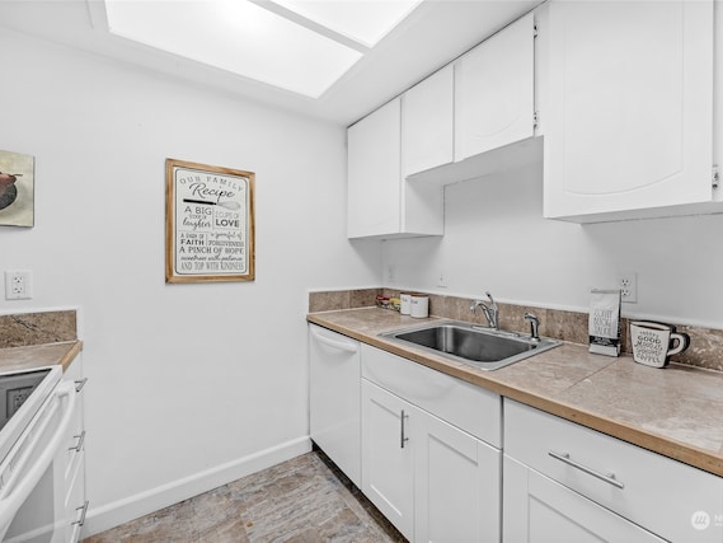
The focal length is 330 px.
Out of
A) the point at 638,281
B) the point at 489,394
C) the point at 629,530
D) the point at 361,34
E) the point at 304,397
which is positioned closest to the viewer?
the point at 629,530

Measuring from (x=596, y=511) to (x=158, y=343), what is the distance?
1.91 m

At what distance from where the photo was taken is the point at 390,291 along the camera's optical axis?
2.49 meters

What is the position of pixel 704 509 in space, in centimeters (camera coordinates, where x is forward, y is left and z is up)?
(60, -66, -46)

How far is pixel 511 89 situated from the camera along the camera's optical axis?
128 centimetres

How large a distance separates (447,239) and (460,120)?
723 mm

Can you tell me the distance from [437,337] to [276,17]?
177 cm

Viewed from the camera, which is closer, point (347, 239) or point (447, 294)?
point (447, 294)

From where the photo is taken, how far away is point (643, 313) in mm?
1207

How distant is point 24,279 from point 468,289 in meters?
2.08

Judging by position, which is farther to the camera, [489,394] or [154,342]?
[154,342]

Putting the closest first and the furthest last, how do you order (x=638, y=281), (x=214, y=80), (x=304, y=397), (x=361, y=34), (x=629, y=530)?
1. (x=629, y=530)
2. (x=638, y=281)
3. (x=361, y=34)
4. (x=214, y=80)
5. (x=304, y=397)

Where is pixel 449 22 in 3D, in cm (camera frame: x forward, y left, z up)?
(132, -36, 100)

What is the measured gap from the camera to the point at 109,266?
166cm

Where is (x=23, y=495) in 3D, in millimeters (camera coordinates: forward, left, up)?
(675, 647, -430)

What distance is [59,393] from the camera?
1.07m

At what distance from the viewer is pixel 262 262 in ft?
6.75

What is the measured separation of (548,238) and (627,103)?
2.14ft

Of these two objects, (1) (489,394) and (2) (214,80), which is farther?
(2) (214,80)

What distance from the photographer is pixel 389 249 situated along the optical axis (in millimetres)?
2519

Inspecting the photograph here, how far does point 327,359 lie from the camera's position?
1992 millimetres

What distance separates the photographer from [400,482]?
4.59 ft

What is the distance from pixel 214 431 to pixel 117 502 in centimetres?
48
